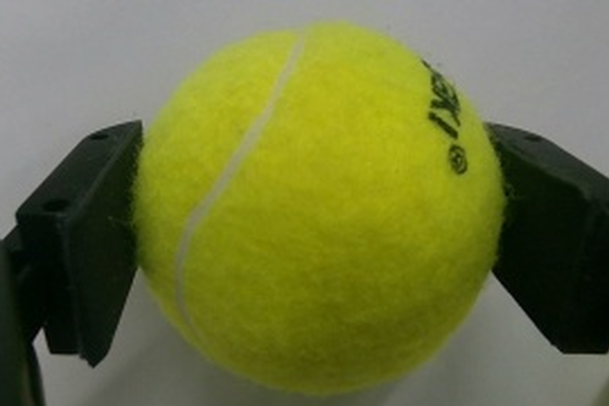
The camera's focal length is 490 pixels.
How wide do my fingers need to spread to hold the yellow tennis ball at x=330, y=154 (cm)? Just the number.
6.4
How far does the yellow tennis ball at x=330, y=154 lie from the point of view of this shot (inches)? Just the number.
2.9
